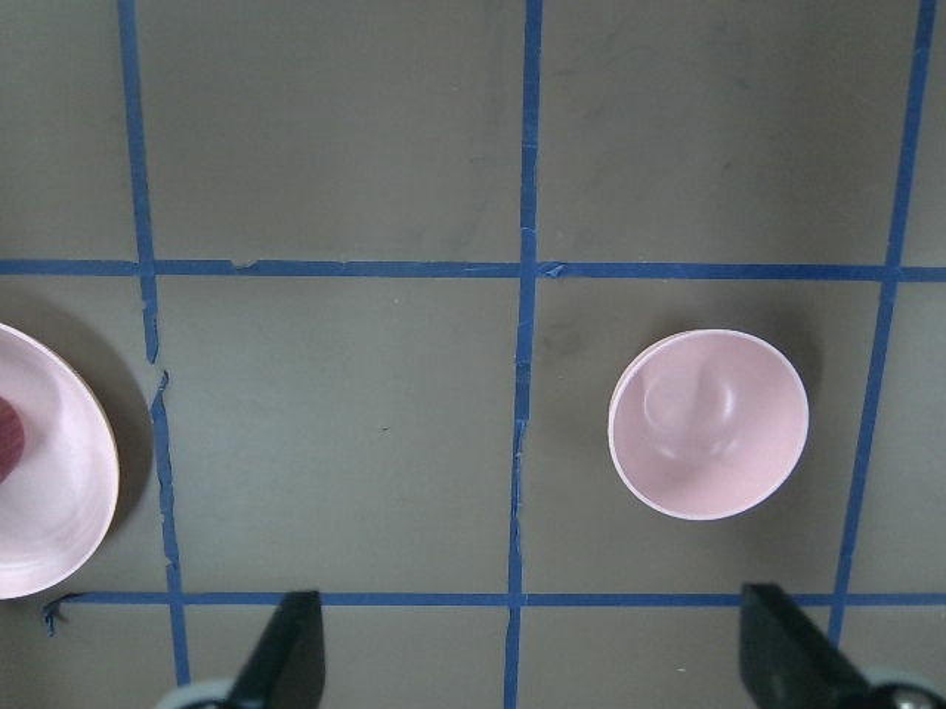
is the apple on the gripper's right side
(yes/no) no
How far off are the gripper fingertips from the bowl seen at (x=61, y=491) (cm)? A rough figure will do. The gap is 42 cm.
how far do the fingers have to go forward to get to the apple
I need it in cm. A rough figure will do. Estimated 27 cm.
